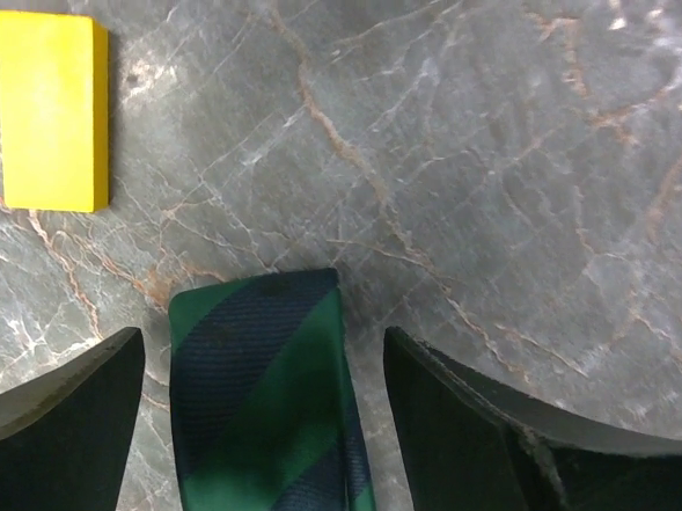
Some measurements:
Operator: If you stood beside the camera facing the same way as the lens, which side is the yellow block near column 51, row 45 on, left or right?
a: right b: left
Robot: b
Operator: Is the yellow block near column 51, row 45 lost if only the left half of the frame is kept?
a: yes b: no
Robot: b
